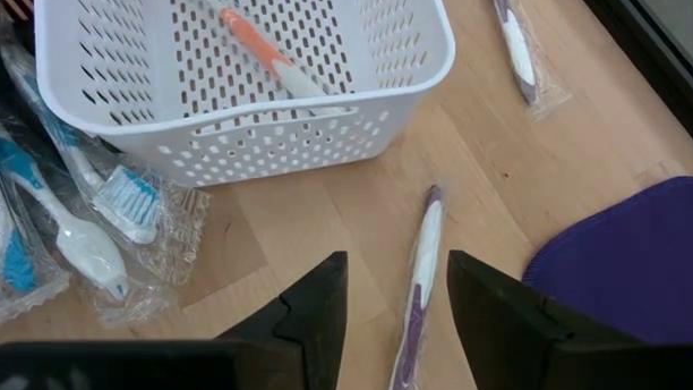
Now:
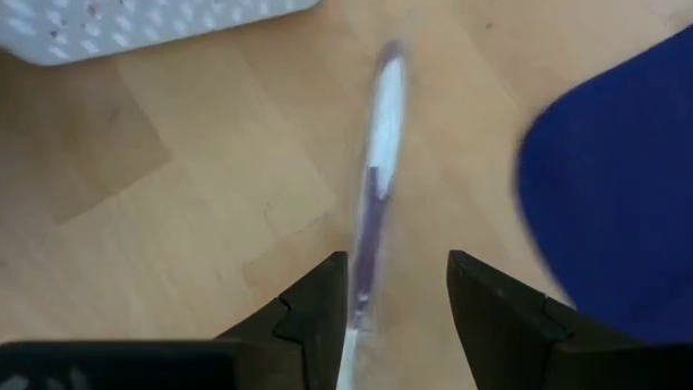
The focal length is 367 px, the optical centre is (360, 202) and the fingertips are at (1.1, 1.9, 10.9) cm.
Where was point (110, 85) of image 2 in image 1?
[228, 205]
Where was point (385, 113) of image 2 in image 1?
[428, 243]
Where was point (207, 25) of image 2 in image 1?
[303, 166]
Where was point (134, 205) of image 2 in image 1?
[237, 297]
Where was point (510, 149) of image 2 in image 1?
[518, 272]
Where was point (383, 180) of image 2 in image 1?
[424, 294]
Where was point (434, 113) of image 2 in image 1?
[463, 243]
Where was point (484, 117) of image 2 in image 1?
[500, 247]
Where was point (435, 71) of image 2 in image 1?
[466, 211]
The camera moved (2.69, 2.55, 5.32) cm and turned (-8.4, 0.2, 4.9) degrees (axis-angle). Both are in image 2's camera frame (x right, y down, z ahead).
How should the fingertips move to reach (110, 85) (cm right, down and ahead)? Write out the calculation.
Match in image 1: (228, 205)
Lens distortion: small
With the camera's turn undone = (228, 205) rotated by (8.4, -0.2, -4.9) degrees = (224, 162)
Shift in x = 224 − 110 = 114 px
Pixels from centre = 224 − 360 = -136 px
Depth = (focal length × move right − pixels from centre × move ahead) / shift = (367 × 2.69 − (-136) × 5.32) / 114 = (987.23 − (-723.52)) / 114 = 1710.75 / 114 = 15.0 cm
Right of the camera ≈ -10.4 cm
Down from the camera ≈ -4.8 cm
Offset = (right, down, depth) − fingertips = (-10.4, -4.8, 15.0) − (1.1, 1.9, 10.9) = (-11.5, -6.7, 4.1) cm
Would the fingertips close on that exact spot? no
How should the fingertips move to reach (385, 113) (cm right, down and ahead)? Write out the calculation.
Match in image 1: (428, 243)
Lens distortion: small
With the camera's turn undone = (428, 243) rotated by (8.4, -0.2, -4.9) degrees = (427, 183)
Shift in y = 183 − 113 = 70 px
Pixels from centre = 183 − 202 = -19 px
Depth = (focal length × move down − pixels from centre × move ahead) / shift = (367 × 2.55 − (-19) × 5.32) / 70 = (935.85 − (-101.08)) / 70 = 1036.93 / 70 = 14.8 cm
Right of the camera = (x − centre x) × depth / focal length = (385 − 360) × 14.8 / 367 = 1.0 cm
Down from the camera = (y − centre y) × depth / focal length = (113 − 202) × 14.8 / 367 = -3.6 cm
Offset = (right, down, depth) − fingertips = (1.0, -3.6, 14.8) − (1.1, 1.9, 10.9) = (-0.1, -5.5, 3.9) cm
Would the fingertips close on that exact spot? no
